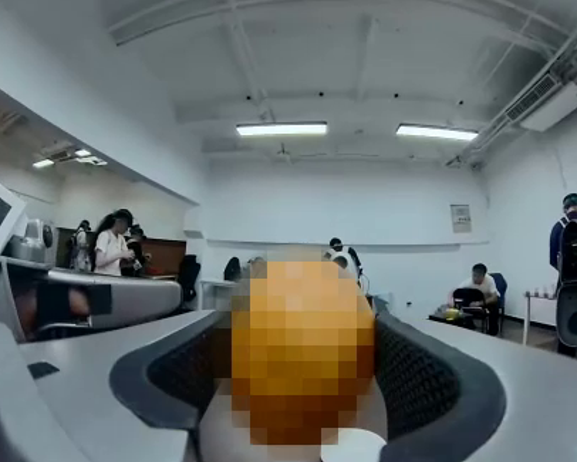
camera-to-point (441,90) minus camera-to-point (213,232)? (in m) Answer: -2.22 meters
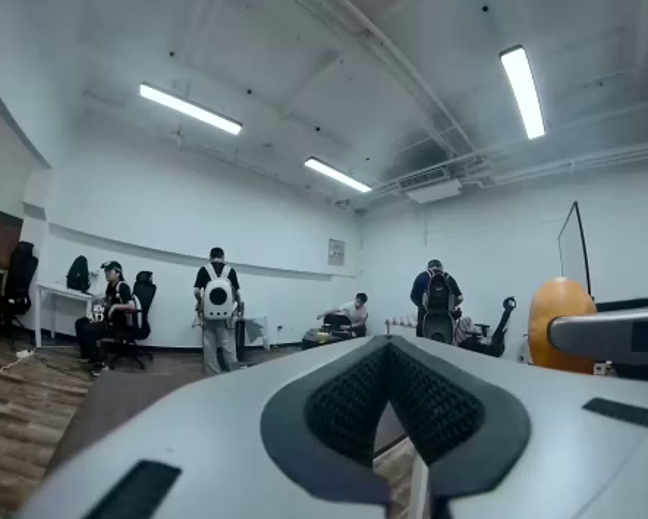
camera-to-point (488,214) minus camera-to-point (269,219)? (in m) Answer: -1.36 meters
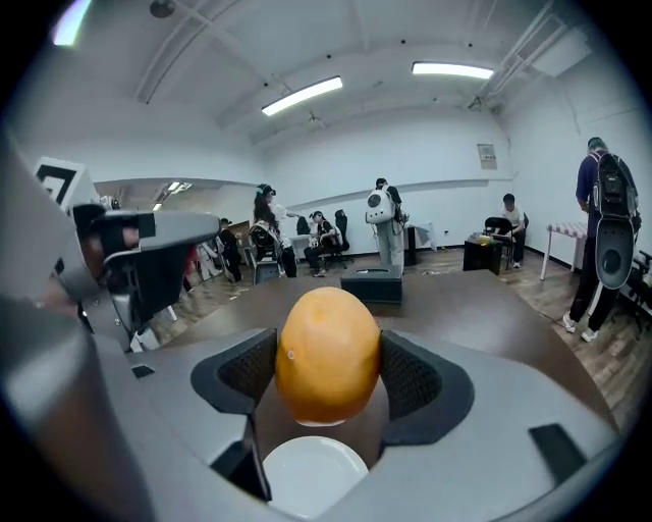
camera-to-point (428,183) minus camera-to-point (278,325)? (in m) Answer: 2.36 meters
